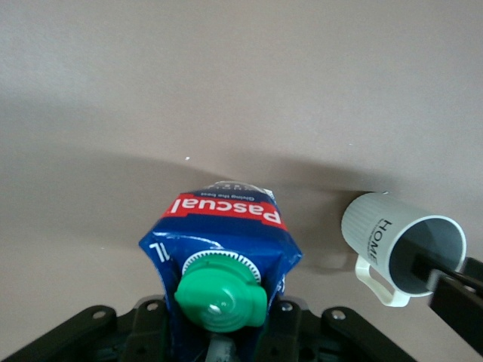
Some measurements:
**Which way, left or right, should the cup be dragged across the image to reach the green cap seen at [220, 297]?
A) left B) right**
A) left

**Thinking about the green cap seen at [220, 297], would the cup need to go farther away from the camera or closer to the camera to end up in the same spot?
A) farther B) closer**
B) closer

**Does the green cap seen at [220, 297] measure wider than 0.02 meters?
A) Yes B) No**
A) Yes

